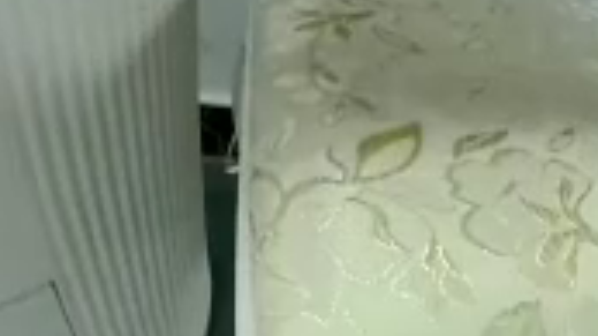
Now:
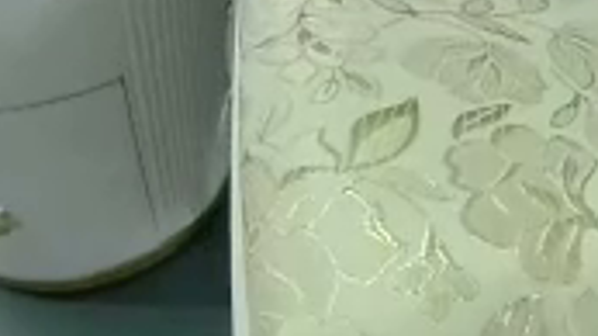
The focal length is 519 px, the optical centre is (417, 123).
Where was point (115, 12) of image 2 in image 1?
[34, 195]
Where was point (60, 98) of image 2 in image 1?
out of view
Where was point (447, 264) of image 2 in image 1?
moved
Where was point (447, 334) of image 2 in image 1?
moved
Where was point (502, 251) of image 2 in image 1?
moved
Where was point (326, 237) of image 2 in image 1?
moved
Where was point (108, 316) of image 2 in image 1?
out of view
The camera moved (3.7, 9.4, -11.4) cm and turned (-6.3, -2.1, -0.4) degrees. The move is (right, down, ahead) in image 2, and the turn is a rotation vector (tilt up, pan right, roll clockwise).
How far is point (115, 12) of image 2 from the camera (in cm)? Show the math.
Match in image 1: (34, 195)
Lens distortion: too large to triangulate
Depth ≈ 36.0 cm
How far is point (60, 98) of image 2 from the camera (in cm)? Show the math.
Match in image 1: out of view, so can't triangulate
Depth ≈ 36.5 cm
